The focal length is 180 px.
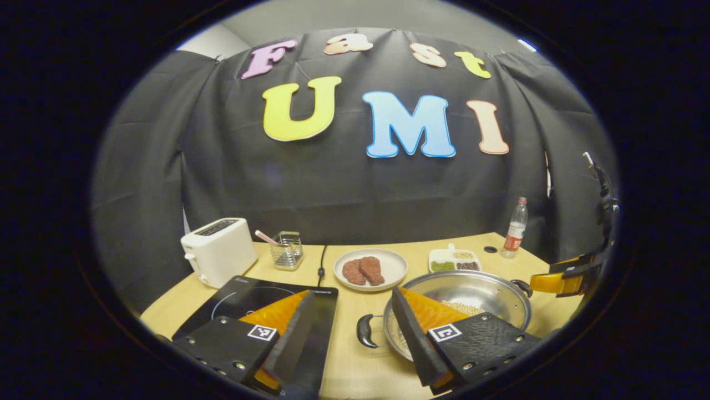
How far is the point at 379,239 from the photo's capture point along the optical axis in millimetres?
717

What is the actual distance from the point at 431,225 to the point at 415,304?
653 mm

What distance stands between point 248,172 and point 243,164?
5.0 centimetres

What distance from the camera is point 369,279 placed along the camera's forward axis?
436 millimetres

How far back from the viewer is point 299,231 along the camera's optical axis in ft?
2.352

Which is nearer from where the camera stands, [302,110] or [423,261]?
[423,261]

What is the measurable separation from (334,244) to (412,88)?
0.853 meters

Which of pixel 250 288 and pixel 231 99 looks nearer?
pixel 250 288

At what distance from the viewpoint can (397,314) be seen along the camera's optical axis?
116 mm

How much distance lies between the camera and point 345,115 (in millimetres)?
622

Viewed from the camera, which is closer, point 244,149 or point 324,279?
point 324,279

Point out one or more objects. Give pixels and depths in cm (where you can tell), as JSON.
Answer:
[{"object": "cable", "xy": [321, 268]}, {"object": "white toaster", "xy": [216, 250], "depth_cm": 35.5}, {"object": "cooktop", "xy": [249, 294], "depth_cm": 29.3}, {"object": "wire basket", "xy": [287, 251]}, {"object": "pot", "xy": [476, 291]}]

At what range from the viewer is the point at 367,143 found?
2.124 feet

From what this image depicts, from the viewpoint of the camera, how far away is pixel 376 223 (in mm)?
704

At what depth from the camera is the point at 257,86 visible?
1.928 feet

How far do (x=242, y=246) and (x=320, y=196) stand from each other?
366 mm

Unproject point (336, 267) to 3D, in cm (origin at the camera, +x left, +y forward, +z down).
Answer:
(5.3, 49.1, 21.6)

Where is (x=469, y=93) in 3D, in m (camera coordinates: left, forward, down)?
(-0.579, 0.577, -0.627)
